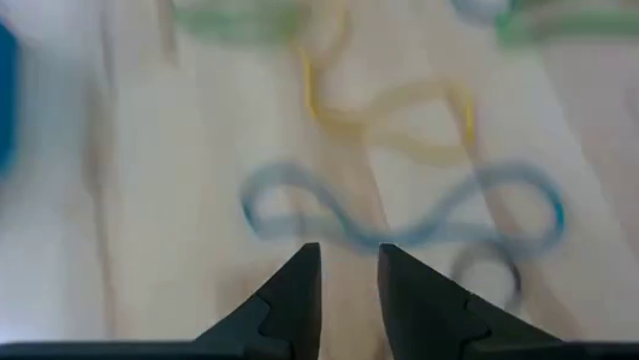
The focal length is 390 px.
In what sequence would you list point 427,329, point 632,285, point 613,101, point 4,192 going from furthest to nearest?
point 4,192 > point 613,101 > point 632,285 > point 427,329

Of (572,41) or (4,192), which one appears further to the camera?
(4,192)

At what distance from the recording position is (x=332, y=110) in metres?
0.199

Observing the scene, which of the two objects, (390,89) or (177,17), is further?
(177,17)

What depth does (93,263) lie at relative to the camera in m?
0.199

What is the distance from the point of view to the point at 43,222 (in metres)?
0.212

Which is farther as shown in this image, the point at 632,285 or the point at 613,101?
the point at 613,101

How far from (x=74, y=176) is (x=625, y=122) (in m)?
0.277

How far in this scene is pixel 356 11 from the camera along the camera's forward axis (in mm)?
214

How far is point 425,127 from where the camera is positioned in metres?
0.187

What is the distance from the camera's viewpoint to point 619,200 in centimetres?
16.2

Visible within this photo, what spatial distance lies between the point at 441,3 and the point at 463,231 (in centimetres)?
12.0

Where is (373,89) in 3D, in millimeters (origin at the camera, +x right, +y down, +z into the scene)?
(27, -45, 198)

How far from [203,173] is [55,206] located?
90mm

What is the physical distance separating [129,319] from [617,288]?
21.5 cm

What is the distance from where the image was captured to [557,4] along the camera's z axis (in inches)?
7.60

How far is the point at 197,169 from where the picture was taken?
0.204 metres

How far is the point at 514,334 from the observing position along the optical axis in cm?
6.0

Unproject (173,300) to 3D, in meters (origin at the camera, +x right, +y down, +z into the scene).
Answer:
(-0.070, 0.058, 0.185)

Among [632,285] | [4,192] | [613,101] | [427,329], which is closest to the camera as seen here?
[427,329]

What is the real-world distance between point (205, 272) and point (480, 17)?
7.35 inches

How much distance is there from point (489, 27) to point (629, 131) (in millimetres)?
79

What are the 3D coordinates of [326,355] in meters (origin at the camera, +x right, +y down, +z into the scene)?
(0.003, 0.076, 0.165)
